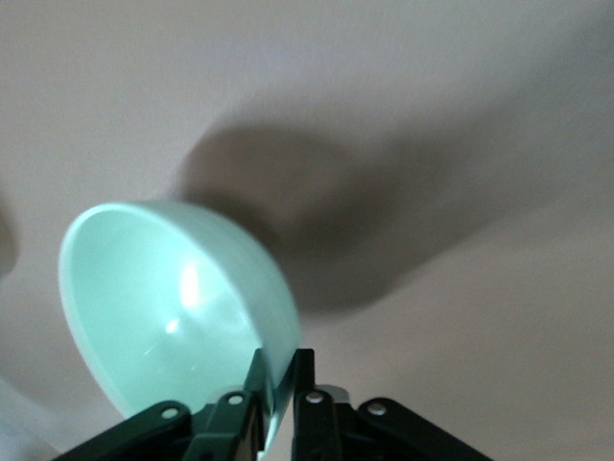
**Which of the green bowl near (163, 306) or the spot at (483, 131) is the shorter distance from the camera?**
the spot at (483, 131)

**What depth would a depth sensor at the camera report for the spot at (255, 205) (cm)?**
Estimated at 21.0 centimeters.

**i need the depth for the spot at (163, 400)
[cm]**
It's about 19.6 centimeters away.

**What's the as-the-crow-flies distance from the spot at (106, 84) to the green bowl near (163, 306) (cm)?**
12.6 centimeters

**Is the spot at (219, 384) out past 10 centimeters from the camera? (yes/no)**
Yes.

**How far is the spot at (106, 84) from where the picture was taken (cm)?**
That's 19.9 centimeters.

